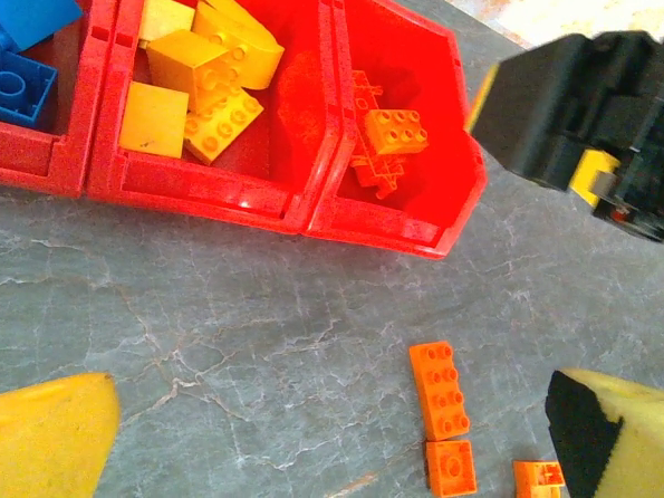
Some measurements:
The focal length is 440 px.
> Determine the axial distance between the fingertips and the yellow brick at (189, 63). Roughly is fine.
Around 20 cm
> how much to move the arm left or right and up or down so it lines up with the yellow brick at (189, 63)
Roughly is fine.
Left 8 cm, up 5 cm
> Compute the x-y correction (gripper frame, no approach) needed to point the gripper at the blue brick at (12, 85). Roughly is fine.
Left 15 cm, up 4 cm
